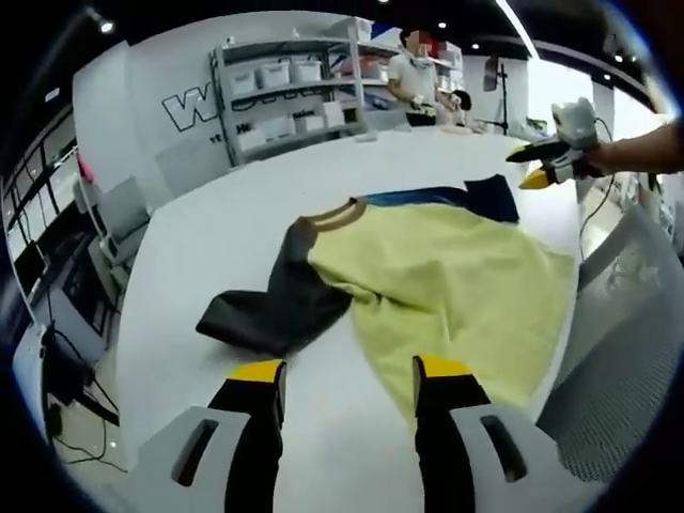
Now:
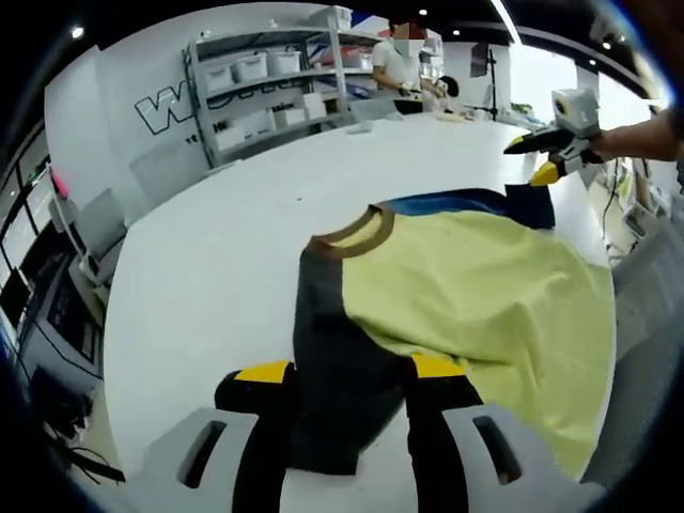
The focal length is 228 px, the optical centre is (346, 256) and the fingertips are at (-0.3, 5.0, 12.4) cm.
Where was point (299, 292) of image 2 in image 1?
[281, 248]
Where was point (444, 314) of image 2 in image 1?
[378, 266]
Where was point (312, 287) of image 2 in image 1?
[290, 246]
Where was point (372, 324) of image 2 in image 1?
[324, 268]
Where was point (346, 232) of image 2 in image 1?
[328, 215]
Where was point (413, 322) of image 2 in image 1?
[354, 270]
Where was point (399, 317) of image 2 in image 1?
[344, 266]
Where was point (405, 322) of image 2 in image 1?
[347, 268]
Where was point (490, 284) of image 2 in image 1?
[427, 253]
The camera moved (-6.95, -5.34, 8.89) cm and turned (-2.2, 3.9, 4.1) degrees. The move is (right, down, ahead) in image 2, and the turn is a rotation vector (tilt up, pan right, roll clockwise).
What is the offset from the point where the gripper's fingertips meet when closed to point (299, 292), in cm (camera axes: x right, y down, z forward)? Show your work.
Same point in image 1: (281, 248)
Lens distortion: small
Without the rotation = (281, 248) rotated by (2.2, -3.9, -4.1) degrees = (263, 244)
Shift in y = 244 - 292 = -48 px
Pixels from centre = 244 - 256 = -12 px
Depth = (focal length * move down - pixels from centre * move ahead) / shift = (228 * (-5.34) - (-12) * 8.89) / (-48) = (-1217.52 - (-106.68)) / (-48) = -1110.84 / (-48) = 23.1 cm
Right of the camera = (x - centre x) * depth / focal length = (299 - 346) * 23.1 / 228 = -4.8 cm
Down from the camera = (y - centre y) * depth / focal length = (292 - 256) * 23.1 / 228 = 3.6 cm
From the fingertips = (right, down, depth) - fingertips = (-4.8, 3.6, 23.1) - (-0.3, 5.0, 12.4) = (-4.5, -1.4, 10.7) cm
Would closing now pinch that exact spot? no
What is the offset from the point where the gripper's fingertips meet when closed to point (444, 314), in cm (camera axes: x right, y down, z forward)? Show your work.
Same point in image 1: (378, 266)
Lens distortion: too large to triangulate
Depth by eye ≈ 18.7 cm
Right of the camera ≈ 8.8 cm
Down from the camera ≈ 5.3 cm
From the fingertips = (right, down, depth) - fingertips = (8.8, 5.3, 18.7) - (-0.3, 5.0, 12.4) = (9.1, 0.3, 6.3) cm
Would closing now pinch that exact spot? no
